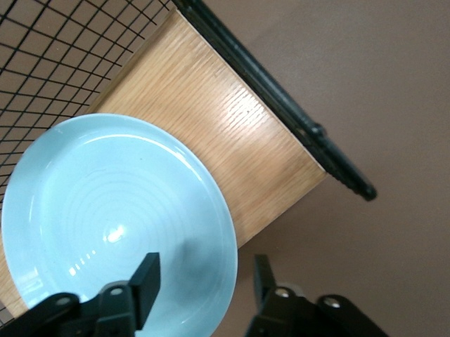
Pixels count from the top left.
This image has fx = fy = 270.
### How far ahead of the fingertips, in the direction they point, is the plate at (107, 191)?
4.4 centimeters or so.

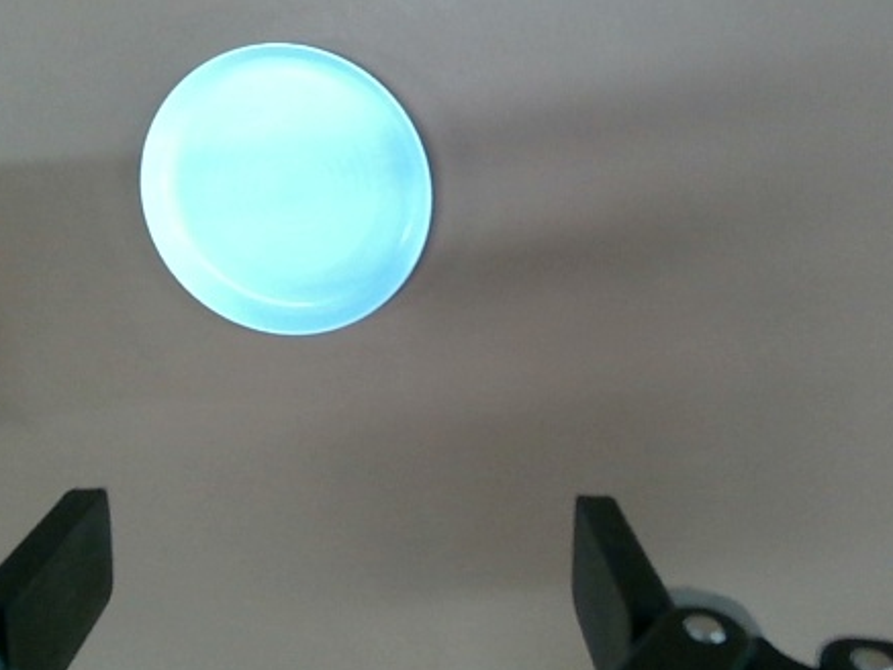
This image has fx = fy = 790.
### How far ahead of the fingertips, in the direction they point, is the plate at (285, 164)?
34.8 centimeters or so.

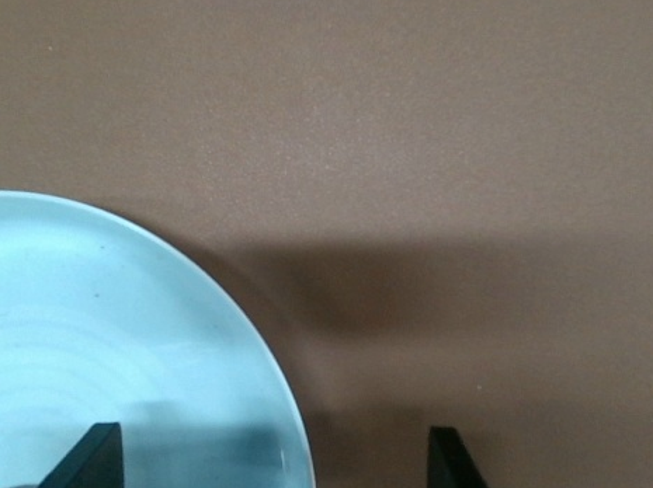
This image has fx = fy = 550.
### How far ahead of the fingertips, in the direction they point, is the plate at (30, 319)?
1.1 centimeters or so.

